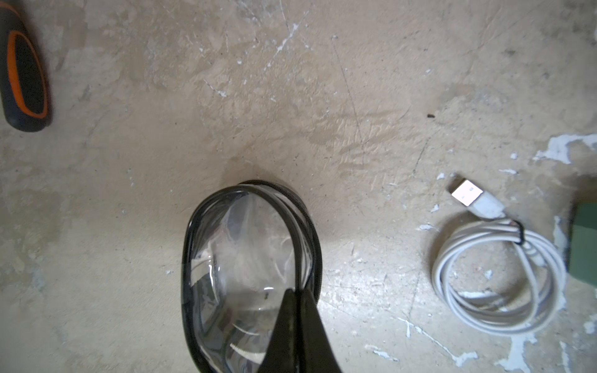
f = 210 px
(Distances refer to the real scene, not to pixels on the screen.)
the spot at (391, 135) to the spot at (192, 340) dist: 17.4 centimetres
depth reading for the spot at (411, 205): 13.9 centimetres
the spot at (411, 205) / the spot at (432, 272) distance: 4.3 centimetres
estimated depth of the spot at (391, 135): 13.7 centimetres
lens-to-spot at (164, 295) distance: 15.6 centimetres
